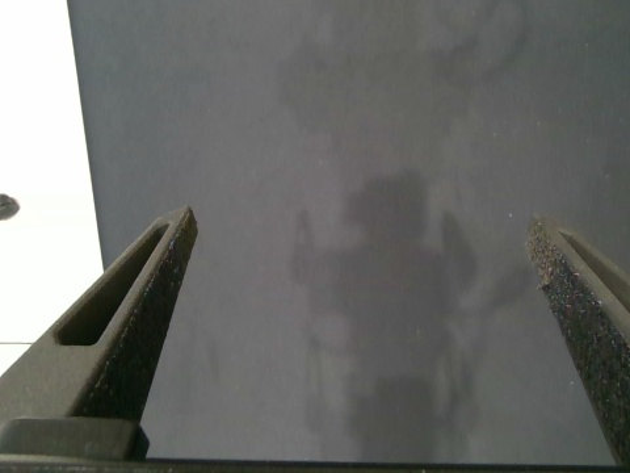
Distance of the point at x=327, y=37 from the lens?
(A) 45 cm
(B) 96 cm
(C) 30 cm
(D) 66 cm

(C)

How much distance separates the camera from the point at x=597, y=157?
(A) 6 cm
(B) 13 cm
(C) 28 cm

(C)

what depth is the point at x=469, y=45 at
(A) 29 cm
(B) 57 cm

(A)

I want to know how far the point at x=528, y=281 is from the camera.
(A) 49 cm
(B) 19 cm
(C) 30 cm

(C)

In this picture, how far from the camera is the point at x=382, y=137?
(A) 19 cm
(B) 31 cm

(B)

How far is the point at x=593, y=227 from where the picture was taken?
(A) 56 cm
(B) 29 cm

(B)

